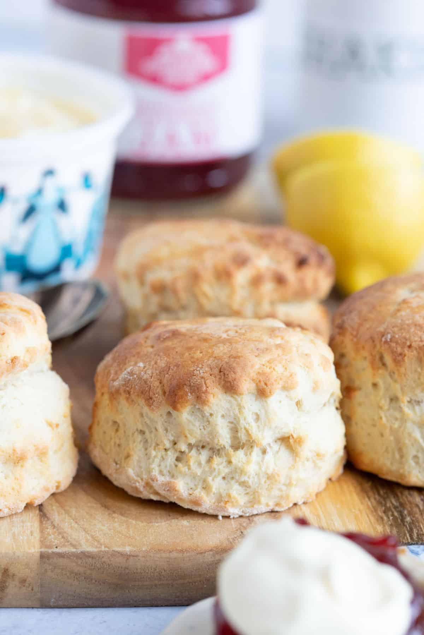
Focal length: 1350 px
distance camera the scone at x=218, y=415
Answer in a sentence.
The distance between the lens and the scone at x=218, y=415 is 0.328 metres.
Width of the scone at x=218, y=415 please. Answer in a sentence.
To fit around the scone at x=218, y=415, the fingers should spread 0.061 metres.
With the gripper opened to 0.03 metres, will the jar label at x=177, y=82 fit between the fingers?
No
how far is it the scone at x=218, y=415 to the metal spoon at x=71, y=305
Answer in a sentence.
From the scone at x=218, y=415 to the metal spoon at x=71, y=305 it is 0.103 metres.
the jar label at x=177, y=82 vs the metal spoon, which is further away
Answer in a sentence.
Looking at the jar label at x=177, y=82 and the metal spoon, the one further back is the jar label.
